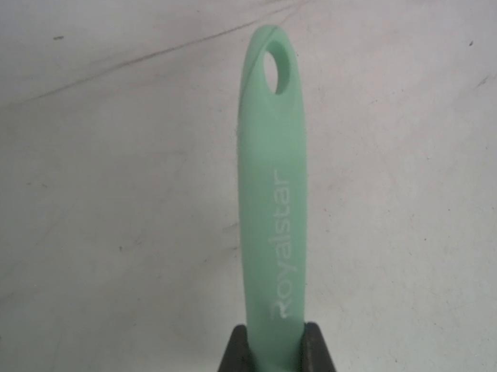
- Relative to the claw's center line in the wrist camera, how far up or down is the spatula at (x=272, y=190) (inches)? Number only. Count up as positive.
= +1.8
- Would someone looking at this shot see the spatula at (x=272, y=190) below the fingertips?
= no
